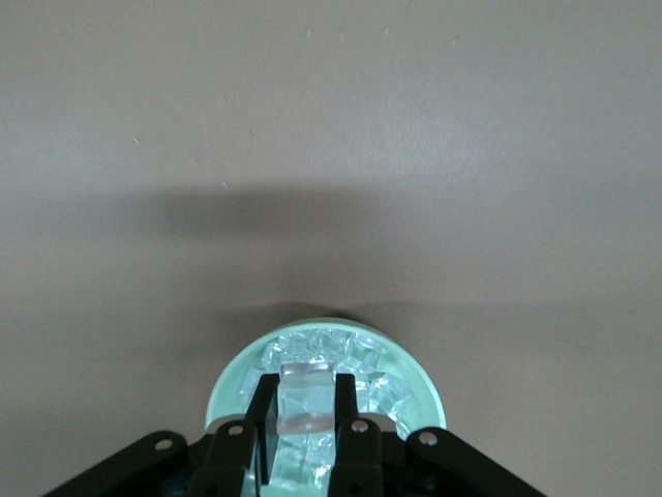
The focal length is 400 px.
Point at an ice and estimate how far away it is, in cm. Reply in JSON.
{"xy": [389, 393], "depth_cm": 25.1}
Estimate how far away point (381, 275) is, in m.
0.260
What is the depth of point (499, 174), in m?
0.246
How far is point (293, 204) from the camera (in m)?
0.254
